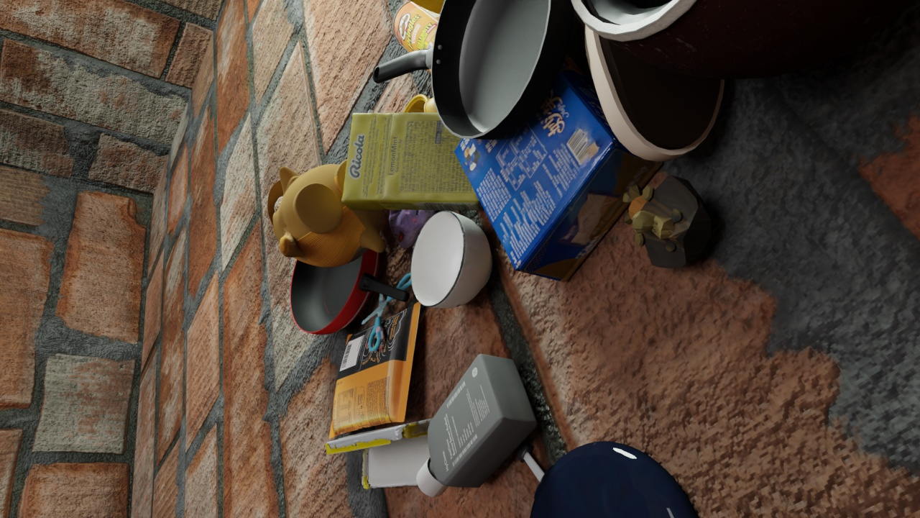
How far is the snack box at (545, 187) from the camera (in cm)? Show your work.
Edge pixels: (512, 267), (638, 157)
True size parallel to the image plane ≈ 16.9 cm
Size in pixels = √((638 - 512)² + (267 - 157)²) = 167 px
Focal length ≈ 660 px
Depth = focal length × true size / size in pixels = 660 × 16.9 / 167 = 66.8 cm
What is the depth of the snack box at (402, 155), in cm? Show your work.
Edge pixels: (342, 199), (478, 199)
True size parallel to the image plane ≈ 17.0 cm
Size in pixels = 478 - 342 = 136 px
Depth = focal length × true size / size in pixels = 660 × 17.0 / 136 = 82.5 cm
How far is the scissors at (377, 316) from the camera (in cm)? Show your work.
Edge pixels: (408, 273), (368, 351)
True size parallel to the image plane ≈ 12.4 cm
Size in pixels = √((408 - 368)² + (351 - 273)²) = 88 px
Depth = focal length × true size / size in pixels = 660 × 12.4 / 88 = 93.0 cm
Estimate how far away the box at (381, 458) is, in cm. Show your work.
Edge pixels: (326, 451), (427, 431)
True size parallel to the image plane ≈ 13.0 cm
Size in pixels = √((427 - 326)² + (451 - 431)²) = 103 px
Depth = focal length × true size / size in pixels = 660 × 13.0 / 103 = 83.3 cm
